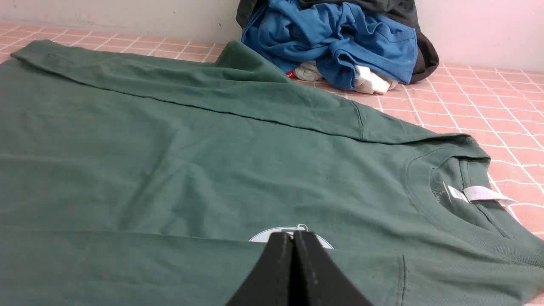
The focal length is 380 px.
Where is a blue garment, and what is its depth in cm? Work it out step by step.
Position in the image: (342, 36)
Edge pixels: (251, 18), (414, 65)
Size in pixels = sqrt((414 - 251)**2 + (65 - 18)**2) = 170 px
Actual size ~ 26.0 cm
Depth = focal length * actual size / size in pixels = 380 * 26.0 / 170 = 58.1 cm
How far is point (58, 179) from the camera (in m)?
0.377
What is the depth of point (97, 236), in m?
0.324
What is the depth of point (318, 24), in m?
0.568
